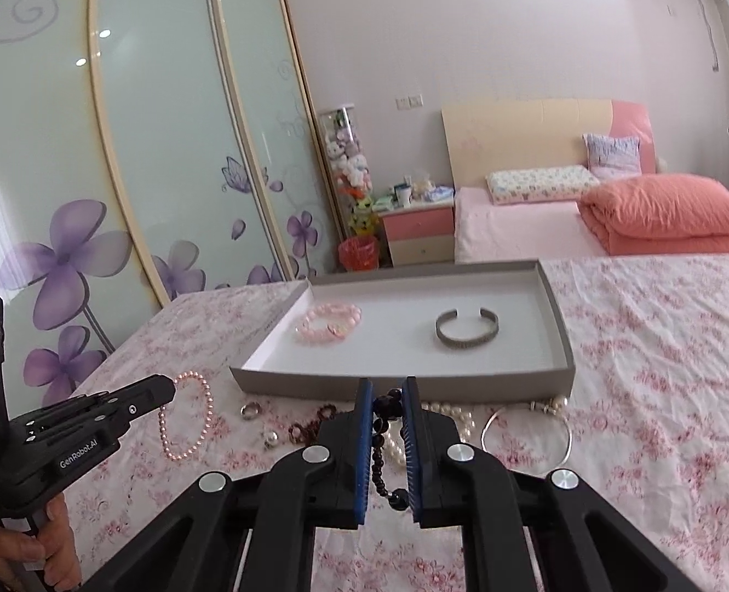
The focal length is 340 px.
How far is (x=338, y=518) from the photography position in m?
0.063

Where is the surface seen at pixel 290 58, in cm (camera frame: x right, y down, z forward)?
(-53.6, -162.9, 186.7)

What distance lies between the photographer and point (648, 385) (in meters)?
0.203

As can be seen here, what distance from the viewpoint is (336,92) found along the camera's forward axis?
2042mm

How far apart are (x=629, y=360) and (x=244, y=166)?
1675 mm

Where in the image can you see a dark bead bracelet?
(382, 440)

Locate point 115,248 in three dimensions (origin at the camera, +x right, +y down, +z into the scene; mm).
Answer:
(-769, -147, 825)

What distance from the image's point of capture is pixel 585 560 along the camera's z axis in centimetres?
3.7

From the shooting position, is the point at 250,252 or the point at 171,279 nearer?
the point at 171,279

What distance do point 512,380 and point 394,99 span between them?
222.5 cm

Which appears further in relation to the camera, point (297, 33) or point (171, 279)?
point (297, 33)

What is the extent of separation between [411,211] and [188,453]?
1.883 metres

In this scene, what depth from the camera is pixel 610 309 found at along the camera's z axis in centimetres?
30.4

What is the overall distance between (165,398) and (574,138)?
235.8 centimetres

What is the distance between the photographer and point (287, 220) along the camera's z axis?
184.3 cm

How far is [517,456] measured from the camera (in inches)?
7.90

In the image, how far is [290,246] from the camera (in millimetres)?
1842

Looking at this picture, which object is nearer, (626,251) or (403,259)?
(626,251)
